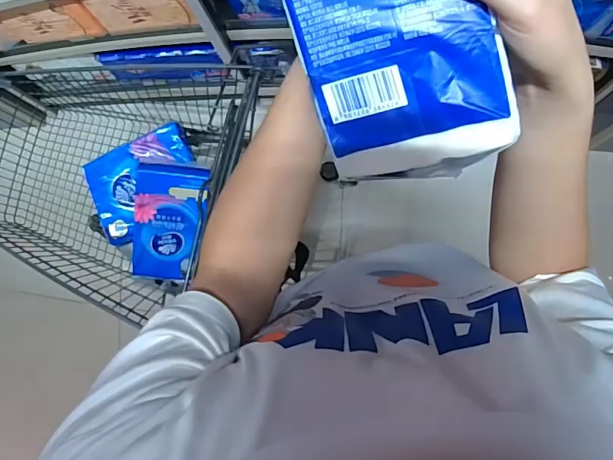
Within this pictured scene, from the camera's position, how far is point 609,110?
1352 millimetres

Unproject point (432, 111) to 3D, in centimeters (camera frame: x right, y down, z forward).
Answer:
(6.2, -5.8, 22.2)

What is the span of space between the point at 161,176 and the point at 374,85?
30.82 inches

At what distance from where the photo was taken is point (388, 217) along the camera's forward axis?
4.851 feet

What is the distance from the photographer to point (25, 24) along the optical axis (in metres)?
1.134

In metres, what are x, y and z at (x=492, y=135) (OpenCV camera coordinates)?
(0.093, -0.046, 0.220)

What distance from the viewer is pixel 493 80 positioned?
0.207 metres

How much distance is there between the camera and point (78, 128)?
3.738 feet

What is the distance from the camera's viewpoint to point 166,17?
1137 millimetres

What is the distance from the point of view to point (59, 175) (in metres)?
1.118

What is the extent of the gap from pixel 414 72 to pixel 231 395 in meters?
0.193

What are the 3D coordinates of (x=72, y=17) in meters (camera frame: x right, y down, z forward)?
(-0.673, -0.589, 1.115)

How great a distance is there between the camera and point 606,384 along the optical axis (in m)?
0.218

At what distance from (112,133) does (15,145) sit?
0.272 m

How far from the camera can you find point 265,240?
0.413 meters

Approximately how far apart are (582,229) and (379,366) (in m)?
0.211
